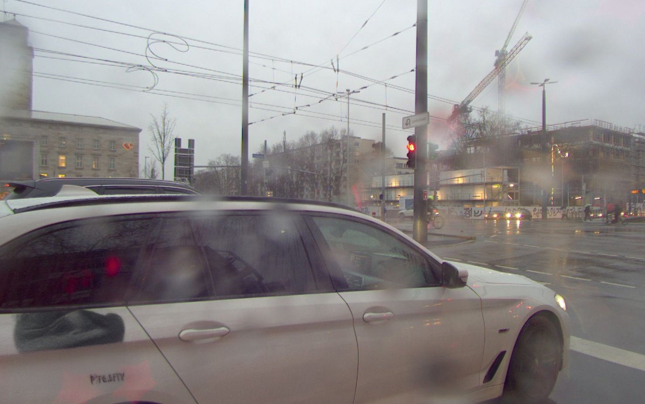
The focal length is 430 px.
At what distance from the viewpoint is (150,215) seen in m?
1.98

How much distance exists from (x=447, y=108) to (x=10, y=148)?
48206mm

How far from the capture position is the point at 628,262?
34.9 ft

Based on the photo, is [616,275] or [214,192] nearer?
[214,192]

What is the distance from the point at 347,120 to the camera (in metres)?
15.3

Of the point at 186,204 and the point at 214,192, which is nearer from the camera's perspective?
the point at 186,204

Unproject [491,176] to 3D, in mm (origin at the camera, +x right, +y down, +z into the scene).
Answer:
(29738, -4267, 78433)

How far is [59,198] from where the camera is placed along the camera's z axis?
1.93 metres

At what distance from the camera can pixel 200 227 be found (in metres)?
2.10

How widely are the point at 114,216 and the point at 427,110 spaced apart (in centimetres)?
1376

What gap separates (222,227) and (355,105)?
13.5 m

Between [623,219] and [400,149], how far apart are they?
29.2 meters

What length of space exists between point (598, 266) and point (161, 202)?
34.3 feet

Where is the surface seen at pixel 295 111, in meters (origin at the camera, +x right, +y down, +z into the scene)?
(-1.47, -4.68, 23.12)

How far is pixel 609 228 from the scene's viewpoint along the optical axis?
39424 mm

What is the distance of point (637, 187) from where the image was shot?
57795 millimetres

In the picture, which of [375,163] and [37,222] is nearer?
[37,222]

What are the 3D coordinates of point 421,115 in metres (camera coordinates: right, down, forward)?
(3.29, -2.77, 14.68)

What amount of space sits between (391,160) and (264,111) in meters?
9.87

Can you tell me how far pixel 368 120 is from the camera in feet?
50.9

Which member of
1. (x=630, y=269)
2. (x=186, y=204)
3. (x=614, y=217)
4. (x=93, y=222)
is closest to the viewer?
(x=93, y=222)

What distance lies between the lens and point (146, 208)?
1.94 meters

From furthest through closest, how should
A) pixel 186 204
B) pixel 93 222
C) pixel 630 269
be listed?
1. pixel 630 269
2. pixel 186 204
3. pixel 93 222
